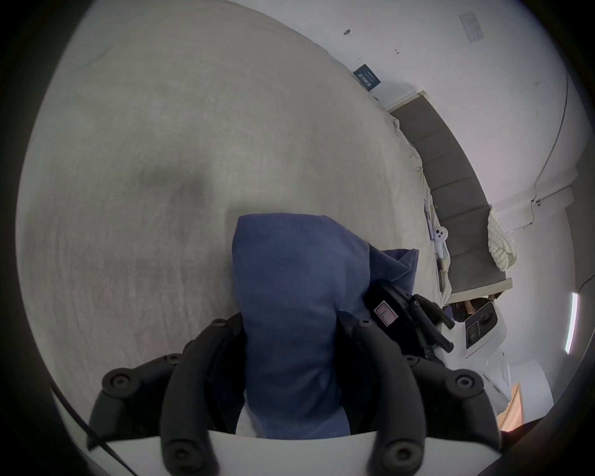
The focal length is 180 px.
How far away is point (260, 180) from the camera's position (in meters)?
0.12

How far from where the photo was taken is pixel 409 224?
0.38 metres

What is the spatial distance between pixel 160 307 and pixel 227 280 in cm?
3.9

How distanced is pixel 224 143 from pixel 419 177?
0.84 meters

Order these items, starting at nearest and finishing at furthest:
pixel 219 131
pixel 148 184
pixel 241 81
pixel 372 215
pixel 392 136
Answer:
pixel 148 184 < pixel 219 131 < pixel 241 81 < pixel 372 215 < pixel 392 136

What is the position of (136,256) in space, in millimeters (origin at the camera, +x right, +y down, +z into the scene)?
(-76, 9, 63)

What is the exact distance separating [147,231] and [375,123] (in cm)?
60.1

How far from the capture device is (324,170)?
183 millimetres

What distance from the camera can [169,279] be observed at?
7.3cm

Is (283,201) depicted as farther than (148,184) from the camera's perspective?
Yes

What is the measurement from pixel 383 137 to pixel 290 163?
1.504 feet

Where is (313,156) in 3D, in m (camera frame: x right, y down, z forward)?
(0.016, -0.084, 0.176)

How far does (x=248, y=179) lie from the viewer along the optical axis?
11.7cm

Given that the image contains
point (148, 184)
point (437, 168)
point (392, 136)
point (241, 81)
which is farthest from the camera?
point (437, 168)

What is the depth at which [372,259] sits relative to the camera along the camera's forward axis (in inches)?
6.24

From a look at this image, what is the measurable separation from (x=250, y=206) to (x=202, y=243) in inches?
1.59

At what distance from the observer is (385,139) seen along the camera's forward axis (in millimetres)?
459

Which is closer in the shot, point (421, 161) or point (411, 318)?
point (411, 318)

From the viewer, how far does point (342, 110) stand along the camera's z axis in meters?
0.29

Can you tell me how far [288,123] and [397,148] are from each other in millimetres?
571

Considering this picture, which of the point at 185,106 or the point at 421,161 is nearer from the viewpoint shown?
the point at 185,106

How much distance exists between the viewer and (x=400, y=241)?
30.3 cm

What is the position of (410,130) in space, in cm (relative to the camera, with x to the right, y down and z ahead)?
(65.0, -61.5, 79.8)
